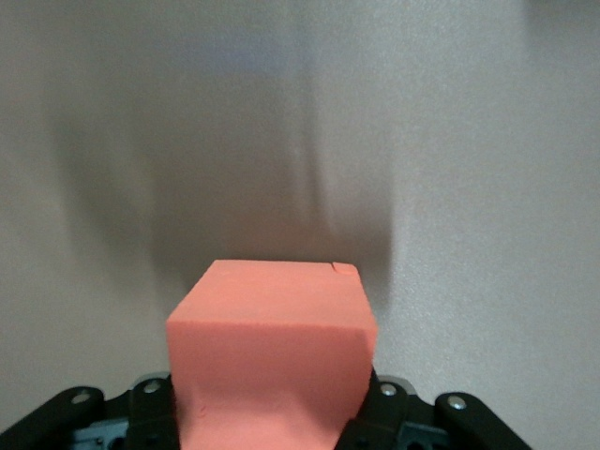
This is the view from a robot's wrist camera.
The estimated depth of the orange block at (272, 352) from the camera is 107 millimetres.
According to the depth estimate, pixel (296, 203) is 157 millimetres from the camera.
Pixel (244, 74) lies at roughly 147 millimetres from the camera.
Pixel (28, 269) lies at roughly 172 millimetres from the camera.
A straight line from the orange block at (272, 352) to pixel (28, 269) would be 139 millimetres long.
